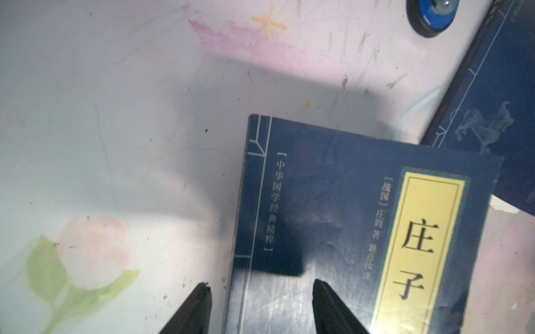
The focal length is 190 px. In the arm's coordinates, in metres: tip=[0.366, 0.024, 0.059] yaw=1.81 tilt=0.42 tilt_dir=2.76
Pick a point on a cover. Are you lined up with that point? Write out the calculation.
Cover: at (333, 202)
Where the gripper would land: (260, 281)
Gap right in the picture ≈ 0.040 m
Gap up in the picture ≈ 0.038 m
Picture right, in the arm's axes = (cos(yaw), sin(yaw)) = (cos(1.81), sin(1.81)) = (-0.237, 0.972)
Picture up, in the arm's axes = (-sin(yaw), cos(yaw)) = (-0.972, -0.237)
Move = gap right * picture right + gap up * picture up = 0.040 * (-0.237, 0.972) + 0.038 * (-0.972, -0.237) = (-0.046, 0.030) m
New position = tip + move = (0.366, 0.024) + (-0.046, 0.030) = (0.320, 0.054) m
Length of the move = sqrt((-0.046)^2 + 0.030^2) = 0.055 m
Lined up (within 0.02 m)? 0.055 >= 0.02, so no
